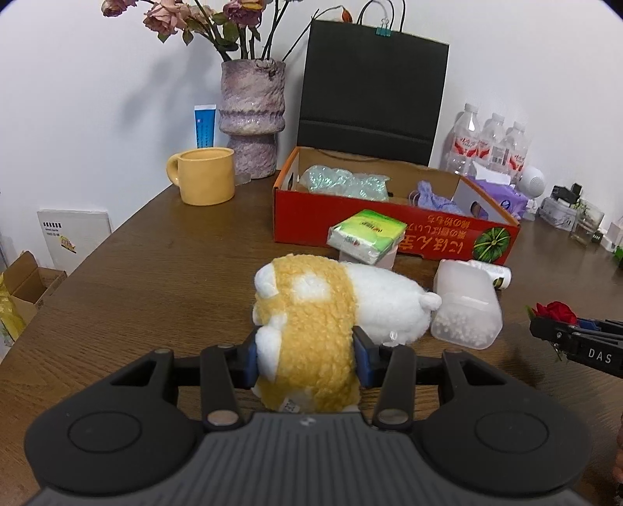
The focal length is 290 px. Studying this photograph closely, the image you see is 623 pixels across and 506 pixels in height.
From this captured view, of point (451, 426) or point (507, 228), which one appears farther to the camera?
point (507, 228)

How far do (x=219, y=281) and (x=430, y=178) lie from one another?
17.18 inches

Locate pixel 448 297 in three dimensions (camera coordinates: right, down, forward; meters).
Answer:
(0.121, 0.030, 0.230)

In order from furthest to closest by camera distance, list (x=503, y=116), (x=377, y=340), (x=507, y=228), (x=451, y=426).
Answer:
(x=503, y=116) → (x=507, y=228) → (x=377, y=340) → (x=451, y=426)

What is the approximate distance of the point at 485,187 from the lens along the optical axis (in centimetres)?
48.7

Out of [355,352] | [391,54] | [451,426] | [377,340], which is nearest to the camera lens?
[451,426]

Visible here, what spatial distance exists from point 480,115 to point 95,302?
79.6 centimetres

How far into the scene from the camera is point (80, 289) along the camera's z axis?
0.250m

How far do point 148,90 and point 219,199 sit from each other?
0.424 m

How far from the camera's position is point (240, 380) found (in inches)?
3.85

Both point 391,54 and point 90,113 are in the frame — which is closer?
point 391,54

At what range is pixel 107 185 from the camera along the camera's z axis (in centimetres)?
69.0

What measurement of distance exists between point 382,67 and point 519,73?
1.323ft

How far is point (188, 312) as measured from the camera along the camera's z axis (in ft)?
0.809

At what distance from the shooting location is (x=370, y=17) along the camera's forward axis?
44.4 centimetres

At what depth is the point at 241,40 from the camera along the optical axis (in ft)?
1.296

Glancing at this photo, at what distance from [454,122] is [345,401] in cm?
66.7

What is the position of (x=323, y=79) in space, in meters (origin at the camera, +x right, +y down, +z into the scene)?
(0.025, -0.321, 0.440)

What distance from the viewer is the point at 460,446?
0.045 meters

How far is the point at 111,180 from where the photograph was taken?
681mm

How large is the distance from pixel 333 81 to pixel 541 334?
1.588ft

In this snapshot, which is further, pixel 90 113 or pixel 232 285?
pixel 90 113

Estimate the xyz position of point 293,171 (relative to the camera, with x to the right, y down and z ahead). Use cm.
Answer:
(-2.5, -14.5, 44.8)
